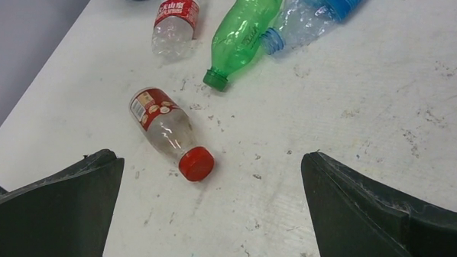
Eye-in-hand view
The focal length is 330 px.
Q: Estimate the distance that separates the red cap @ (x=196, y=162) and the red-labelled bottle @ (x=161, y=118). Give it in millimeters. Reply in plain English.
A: The distance of the red cap @ (x=196, y=162) from the red-labelled bottle @ (x=161, y=118) is about 77 millimeters.
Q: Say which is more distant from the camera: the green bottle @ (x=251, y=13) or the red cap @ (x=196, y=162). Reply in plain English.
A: Of the green bottle @ (x=251, y=13) and the red cap @ (x=196, y=162), the more distant from the viewpoint is the green bottle.
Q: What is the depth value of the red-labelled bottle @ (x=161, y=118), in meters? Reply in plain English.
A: The range from the camera to the red-labelled bottle @ (x=161, y=118) is 0.411 meters.
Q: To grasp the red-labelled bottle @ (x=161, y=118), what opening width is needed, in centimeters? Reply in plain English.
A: The real-world width of the red-labelled bottle @ (x=161, y=118) is close to 5.4 centimeters.
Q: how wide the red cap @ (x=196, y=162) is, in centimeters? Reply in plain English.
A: The span of the red cap @ (x=196, y=162) from edge to edge is 3.9 centimeters.
